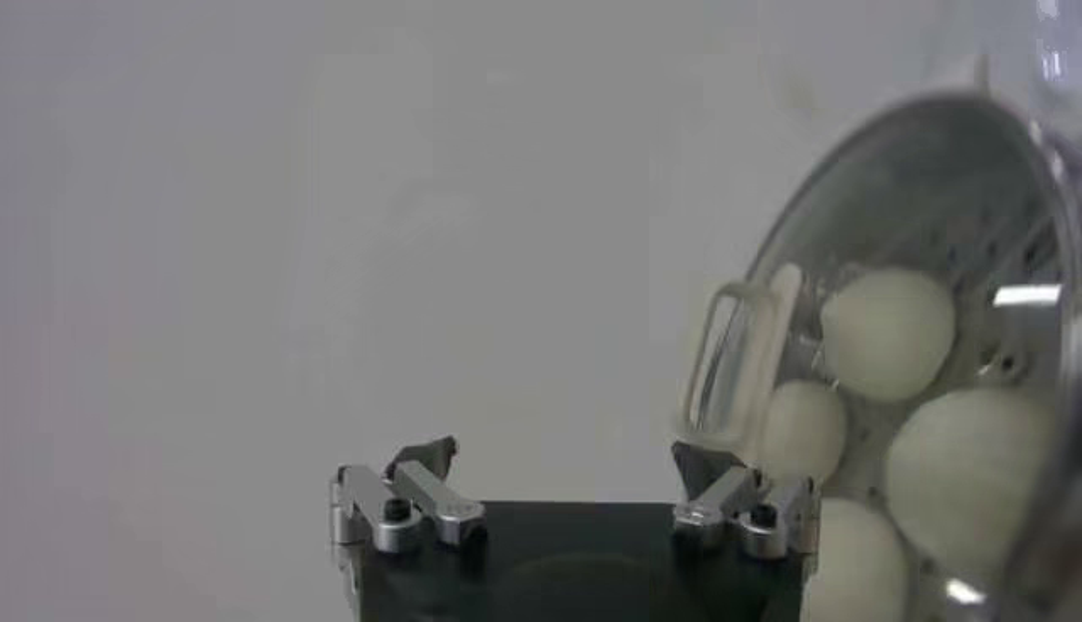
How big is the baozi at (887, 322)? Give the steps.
True span ≈ 7.8 cm
Endpoints: (887, 269), (887, 401)
Span in pixels = 401 - 269 = 132 px
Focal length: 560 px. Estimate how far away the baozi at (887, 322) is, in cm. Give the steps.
Depth = focal length * true span / span in pixels = 560 * 7.8 / 132 = 33.1 cm
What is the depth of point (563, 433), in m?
0.593
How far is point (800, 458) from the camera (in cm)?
36.0
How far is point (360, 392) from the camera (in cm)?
59.7
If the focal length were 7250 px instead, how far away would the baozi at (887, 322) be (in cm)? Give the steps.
Depth = focal length * true span / span in pixels = 7250 * 7.8 / 132 = 428.4 cm
